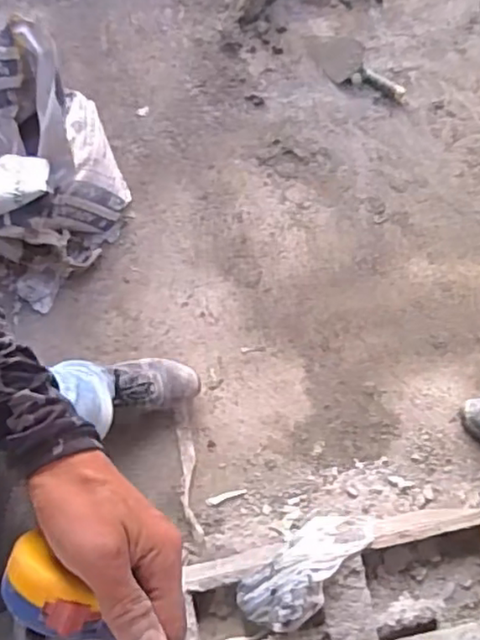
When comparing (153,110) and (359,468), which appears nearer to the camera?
(359,468)

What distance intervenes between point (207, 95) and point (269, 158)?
0.27 m

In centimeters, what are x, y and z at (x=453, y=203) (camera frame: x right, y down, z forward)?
(57.4, -31.1, 172.0)

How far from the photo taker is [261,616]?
97.1cm

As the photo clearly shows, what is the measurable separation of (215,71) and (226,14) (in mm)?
191

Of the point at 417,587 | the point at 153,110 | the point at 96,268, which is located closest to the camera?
the point at 417,587

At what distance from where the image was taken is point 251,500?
4.675 ft

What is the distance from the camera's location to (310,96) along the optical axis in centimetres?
181.6

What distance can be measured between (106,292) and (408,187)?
33.96 inches

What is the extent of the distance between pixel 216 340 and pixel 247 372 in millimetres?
111

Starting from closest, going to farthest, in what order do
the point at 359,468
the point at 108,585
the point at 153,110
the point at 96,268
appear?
the point at 108,585 < the point at 359,468 < the point at 96,268 < the point at 153,110

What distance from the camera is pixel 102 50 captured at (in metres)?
1.84

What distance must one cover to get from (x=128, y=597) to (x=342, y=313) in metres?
1.32

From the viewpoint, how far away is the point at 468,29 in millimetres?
1907

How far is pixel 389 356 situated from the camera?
1.55 m

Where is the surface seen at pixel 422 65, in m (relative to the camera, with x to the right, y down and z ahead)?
(0.527, -0.733, 1.877)

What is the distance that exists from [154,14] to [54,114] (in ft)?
2.31

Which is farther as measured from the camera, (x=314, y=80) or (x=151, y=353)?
(x=314, y=80)

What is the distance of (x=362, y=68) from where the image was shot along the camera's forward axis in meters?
1.84

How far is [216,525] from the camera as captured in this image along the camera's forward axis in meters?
1.40

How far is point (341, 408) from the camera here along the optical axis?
1.50 m

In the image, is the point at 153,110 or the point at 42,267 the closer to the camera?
the point at 42,267

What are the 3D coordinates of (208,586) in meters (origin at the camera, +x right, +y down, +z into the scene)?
(-0.051, 0.435, 0.987)
